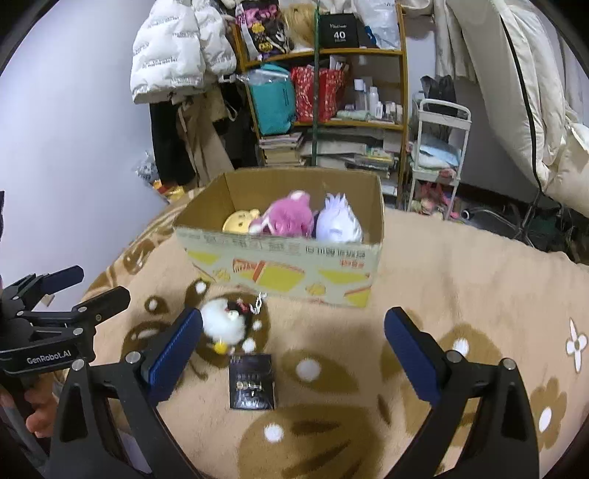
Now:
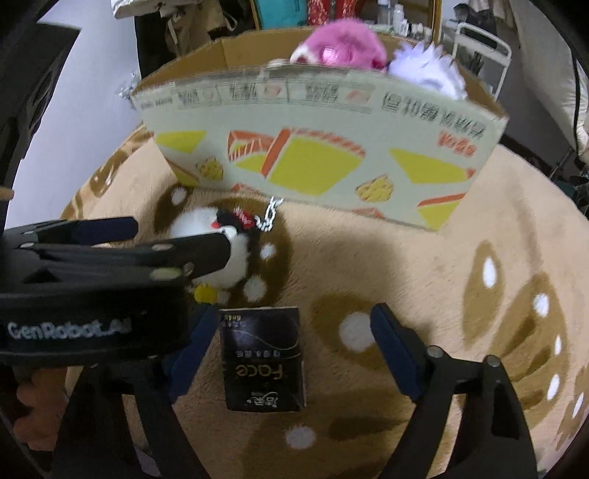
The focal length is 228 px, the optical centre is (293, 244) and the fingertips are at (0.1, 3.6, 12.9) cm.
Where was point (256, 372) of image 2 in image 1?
[247, 386]
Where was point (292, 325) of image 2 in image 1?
[267, 363]
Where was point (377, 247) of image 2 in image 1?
[321, 322]
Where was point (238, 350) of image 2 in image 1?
[238, 375]
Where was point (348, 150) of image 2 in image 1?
[296, 271]
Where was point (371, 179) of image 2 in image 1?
[312, 284]
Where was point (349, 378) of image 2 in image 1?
[303, 396]
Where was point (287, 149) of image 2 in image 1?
[265, 270]
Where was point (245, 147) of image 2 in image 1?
[242, 267]
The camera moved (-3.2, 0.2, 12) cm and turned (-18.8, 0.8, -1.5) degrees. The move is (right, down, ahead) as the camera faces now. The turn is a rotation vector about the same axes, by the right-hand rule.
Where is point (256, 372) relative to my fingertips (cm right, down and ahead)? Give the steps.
In image 1: (247, 386)
Lens distortion: too large to triangulate
Estimated depth ≈ 11.0 cm
Right of the camera ≈ -2.0 cm
Down from the camera ≈ 7.0 cm
From the fingertips = (right, down, depth) − fingertips = (-2.0, 7.0, 11.0) − (0.1, 3.6, 12.9) = (-2.1, 3.4, -1.9) cm
Between the fingers? no
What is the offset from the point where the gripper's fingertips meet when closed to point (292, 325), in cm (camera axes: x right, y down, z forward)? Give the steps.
In image 1: (267, 363)
Lens distortion: too large to triangulate
Estimated depth ≈ 12.0 cm
Right of the camera ≈ -0.1 cm
Down from the camera ≈ 4.5 cm
From the fingertips = (right, down, depth) − fingertips = (-0.1, 4.5, 12.0) − (0.1, 3.6, 12.9) = (-0.2, 0.9, -0.9) cm
Between the fingers? yes
